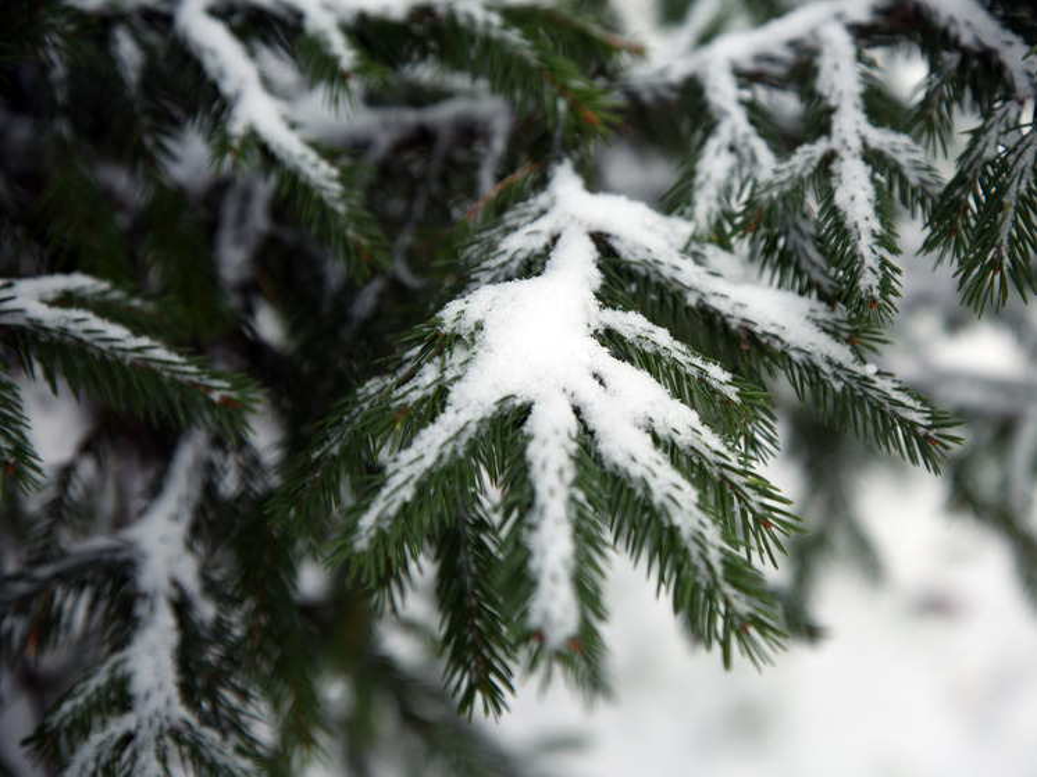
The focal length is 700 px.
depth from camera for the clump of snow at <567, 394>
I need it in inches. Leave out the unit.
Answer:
7.9
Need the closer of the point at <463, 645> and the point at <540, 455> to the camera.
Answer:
point at <540, 455>
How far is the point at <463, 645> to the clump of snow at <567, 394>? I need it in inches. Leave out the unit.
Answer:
3.6
